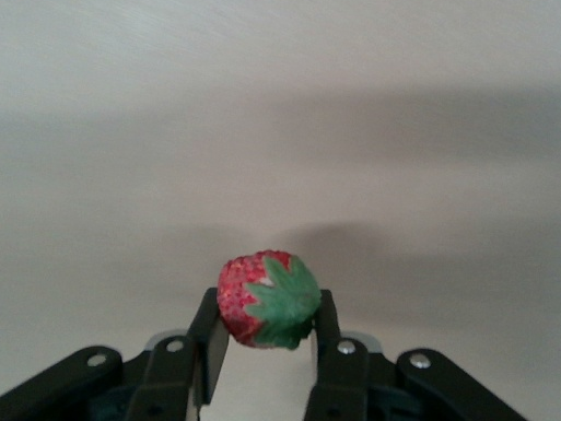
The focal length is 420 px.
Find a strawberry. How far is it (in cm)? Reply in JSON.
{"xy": [269, 295], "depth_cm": 13.7}
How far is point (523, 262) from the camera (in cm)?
18.7
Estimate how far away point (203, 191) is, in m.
0.192
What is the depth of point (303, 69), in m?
0.174
